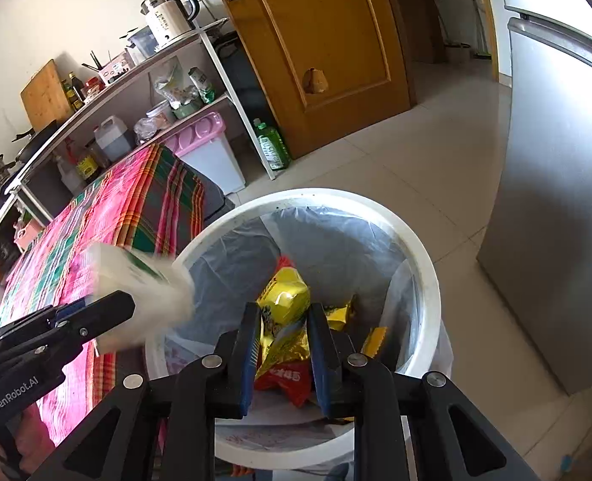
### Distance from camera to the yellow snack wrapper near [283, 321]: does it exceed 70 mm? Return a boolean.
true

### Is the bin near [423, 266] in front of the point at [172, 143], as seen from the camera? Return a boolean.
true

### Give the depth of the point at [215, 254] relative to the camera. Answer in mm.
About 267 mm.

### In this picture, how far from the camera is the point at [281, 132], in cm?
That's 108.4 cm.

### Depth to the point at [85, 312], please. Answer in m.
That's 0.104 m.

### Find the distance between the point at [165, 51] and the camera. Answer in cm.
The point at [165, 51] sits about 64.4 cm away.

